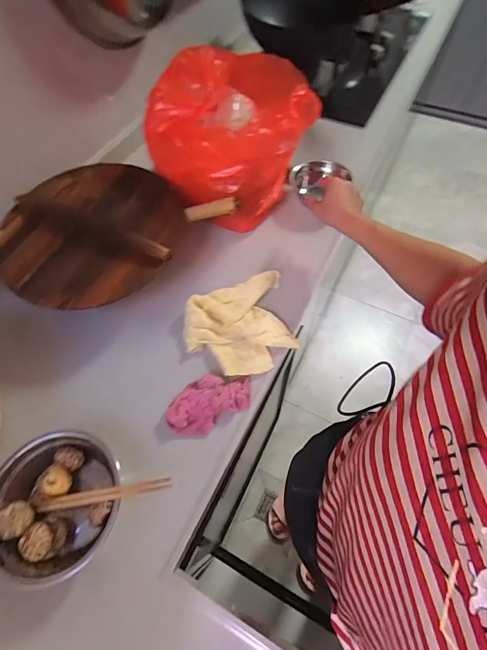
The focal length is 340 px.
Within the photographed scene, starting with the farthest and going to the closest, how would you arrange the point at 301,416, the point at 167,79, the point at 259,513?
1. the point at 301,416
2. the point at 259,513
3. the point at 167,79

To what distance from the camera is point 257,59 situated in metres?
0.61

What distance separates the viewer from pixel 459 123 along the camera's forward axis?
1985 millimetres

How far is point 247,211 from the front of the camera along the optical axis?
0.68 m

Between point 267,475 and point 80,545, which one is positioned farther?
point 267,475

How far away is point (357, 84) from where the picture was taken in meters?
1.40

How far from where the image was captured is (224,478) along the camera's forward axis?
519 millimetres

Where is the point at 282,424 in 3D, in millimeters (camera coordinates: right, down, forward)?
(153, 386, 1312)

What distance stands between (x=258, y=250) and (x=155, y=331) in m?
0.29

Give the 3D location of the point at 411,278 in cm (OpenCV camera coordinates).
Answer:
(24.0, -6.7, 48.3)

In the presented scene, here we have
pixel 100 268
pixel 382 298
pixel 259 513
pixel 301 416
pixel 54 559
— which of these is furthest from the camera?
pixel 382 298

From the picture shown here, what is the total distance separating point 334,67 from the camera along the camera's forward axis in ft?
3.25

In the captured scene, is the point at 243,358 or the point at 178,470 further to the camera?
the point at 243,358

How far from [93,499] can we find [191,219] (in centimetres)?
46.8

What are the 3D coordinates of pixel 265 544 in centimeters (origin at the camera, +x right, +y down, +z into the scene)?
(7.2, 72.0, 110.2)

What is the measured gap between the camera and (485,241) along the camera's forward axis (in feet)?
5.50

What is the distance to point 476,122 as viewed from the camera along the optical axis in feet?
6.58

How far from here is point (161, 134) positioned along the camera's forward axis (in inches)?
23.93

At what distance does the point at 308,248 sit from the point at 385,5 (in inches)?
24.35

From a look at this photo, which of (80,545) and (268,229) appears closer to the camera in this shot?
(80,545)

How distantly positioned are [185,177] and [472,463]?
62.2cm

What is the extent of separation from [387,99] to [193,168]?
0.81m

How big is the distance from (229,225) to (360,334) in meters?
1.00
